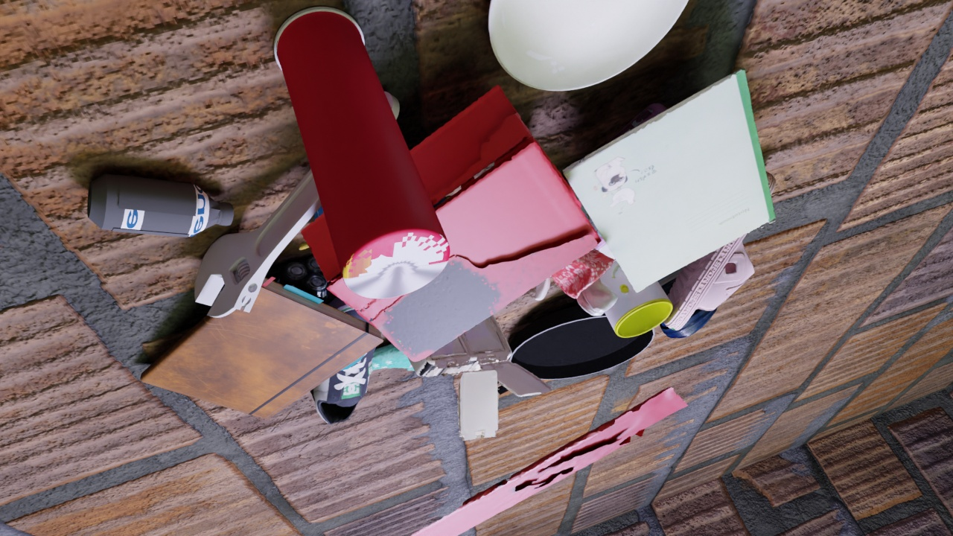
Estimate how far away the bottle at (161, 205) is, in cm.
57.3
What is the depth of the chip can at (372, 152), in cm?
46.9
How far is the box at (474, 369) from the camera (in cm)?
83.3
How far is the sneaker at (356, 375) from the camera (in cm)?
85.3
